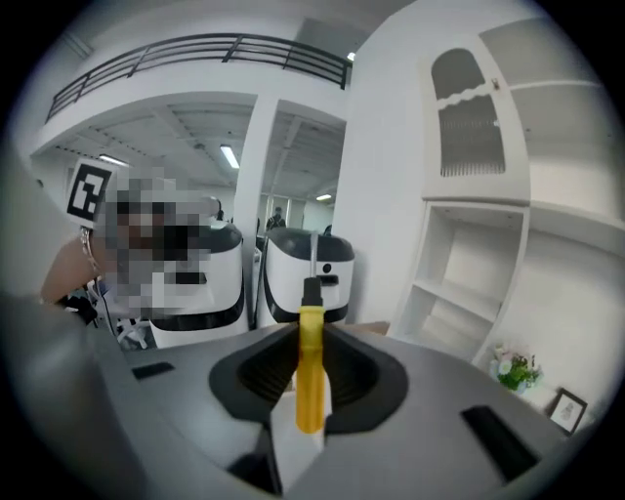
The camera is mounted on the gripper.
<question>Could you estimate how much farther pixel (229, 135) is from the camera than the handle near (311, 370)?</question>
<answer>The extra depth of pixel (229, 135) over the handle near (311, 370) is 1.919m.</answer>
<question>I need to know if pixel (409, 183) is closer than 0.3m to the camera.</question>
<answer>No.</answer>
<question>Distance from camera to pixel (329, 203): does it exceed 4m?</question>
<answer>Yes.</answer>
<question>Work out how far pixel (251, 129) is from the camera's viewpoint.</question>
<answer>Measured from the camera, pixel (251, 129) is 1.076m away.</answer>
<question>I'm wondering how far pixel (406, 326) is from the handle near (311, 370).</question>
<answer>The handle near (311, 370) and pixel (406, 326) sit about 0.540m from each other.</answer>
<question>Kindly provide the distance between pixel (409, 183) and pixel (329, 203).</question>
<answer>From pixel (409, 183) to pixel (329, 203) it is 6.039m.</answer>
<question>For pixel (427, 315) and pixel (343, 257), whose distance to the camera is larger?</question>
<answer>Between pixel (427, 315) and pixel (343, 257), the object deeper in the scene is pixel (343, 257).</answer>
